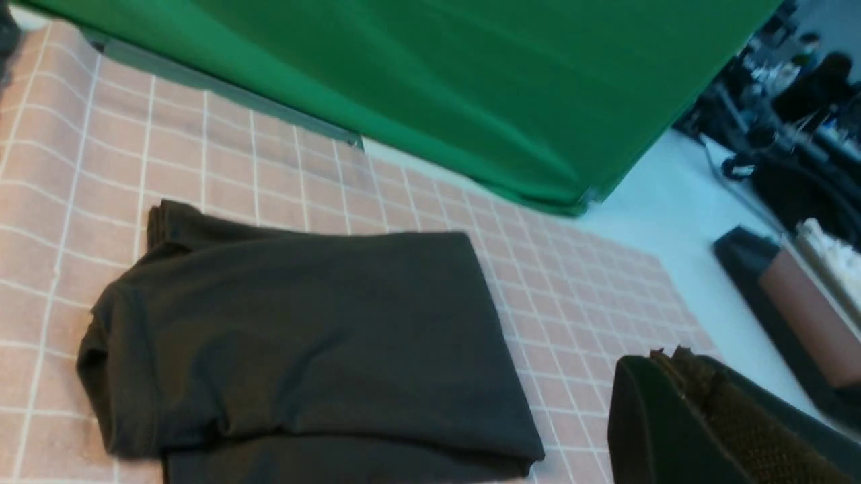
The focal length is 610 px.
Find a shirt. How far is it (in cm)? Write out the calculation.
Pixel: (303, 336)
Edges: (81, 341), (505, 341)
Apparent size = 505 − 81 = 424 px
Actual size ≈ 34.5 cm
Distance from the camera = focal length × actual size / apparent size = 610 × 34.5 / 424 = 49.6 cm
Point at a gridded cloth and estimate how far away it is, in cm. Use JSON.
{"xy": [269, 181], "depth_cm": 56.8}
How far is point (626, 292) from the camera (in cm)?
87.1
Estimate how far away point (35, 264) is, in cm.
38.6
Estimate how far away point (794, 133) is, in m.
1.577
